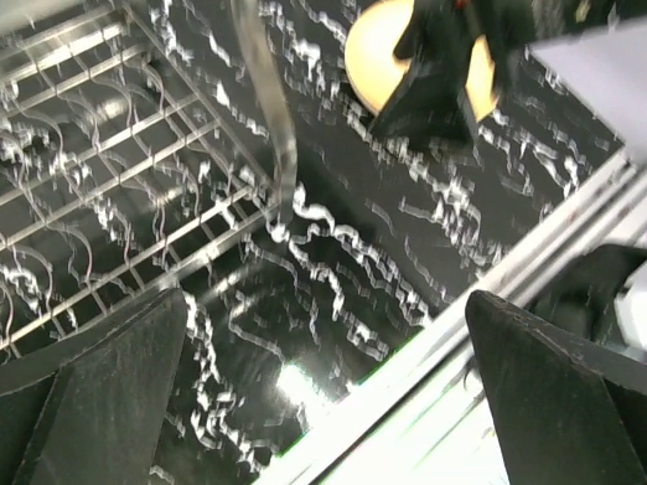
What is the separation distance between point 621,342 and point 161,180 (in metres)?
0.471

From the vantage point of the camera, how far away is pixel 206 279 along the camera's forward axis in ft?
1.647

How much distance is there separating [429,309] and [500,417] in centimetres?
40.1

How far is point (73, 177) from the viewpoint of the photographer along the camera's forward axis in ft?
1.715

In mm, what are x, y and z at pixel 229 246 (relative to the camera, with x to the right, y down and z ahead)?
(-99, 4, 516)

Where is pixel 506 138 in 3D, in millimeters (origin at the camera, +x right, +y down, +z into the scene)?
(232, -132, 604)

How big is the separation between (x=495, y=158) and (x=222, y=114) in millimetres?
335

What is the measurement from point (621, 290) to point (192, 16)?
1.868 ft

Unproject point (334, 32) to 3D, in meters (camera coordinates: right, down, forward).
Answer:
(0.014, -0.274, 0.629)

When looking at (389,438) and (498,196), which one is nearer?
(389,438)

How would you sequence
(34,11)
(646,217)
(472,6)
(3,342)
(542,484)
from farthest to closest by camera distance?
(646,217), (3,342), (472,6), (34,11), (542,484)

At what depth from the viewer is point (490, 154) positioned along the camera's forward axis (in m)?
0.594

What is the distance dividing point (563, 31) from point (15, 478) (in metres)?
0.307

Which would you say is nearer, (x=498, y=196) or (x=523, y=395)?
(x=523, y=395)

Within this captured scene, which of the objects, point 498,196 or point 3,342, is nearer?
point 3,342

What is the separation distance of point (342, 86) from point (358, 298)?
0.270 metres

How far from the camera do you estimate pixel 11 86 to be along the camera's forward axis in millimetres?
551

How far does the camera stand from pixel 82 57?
57.4 centimetres

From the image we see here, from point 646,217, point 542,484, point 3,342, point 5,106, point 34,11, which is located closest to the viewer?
point 542,484

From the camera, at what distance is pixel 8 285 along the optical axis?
478mm

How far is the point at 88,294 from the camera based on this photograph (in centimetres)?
48.3

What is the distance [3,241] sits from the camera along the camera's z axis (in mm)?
491

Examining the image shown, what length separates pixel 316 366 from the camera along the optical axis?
48.5 cm
